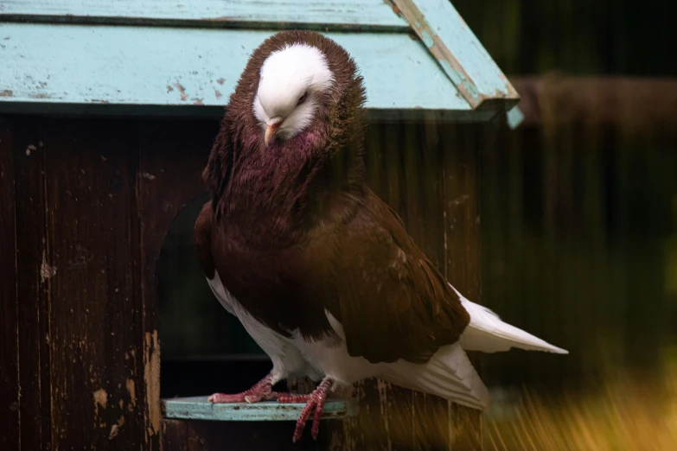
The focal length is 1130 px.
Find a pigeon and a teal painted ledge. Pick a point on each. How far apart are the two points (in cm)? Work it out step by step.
Pigeon: pixel (328, 244), depth ≈ 86.1 cm
Teal painted ledge: pixel (250, 410), depth ≈ 89.8 cm
Gap across the image ≈ 14.7 cm
Depth gap = 89.8 - 86.1 = 3.7 cm
Distance = √(gap across the image² + depth gap²) = √(14.7² + 3.7²) = 15.2 cm
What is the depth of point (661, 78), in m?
0.467
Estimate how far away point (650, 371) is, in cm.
45.8
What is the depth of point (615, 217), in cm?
45.9
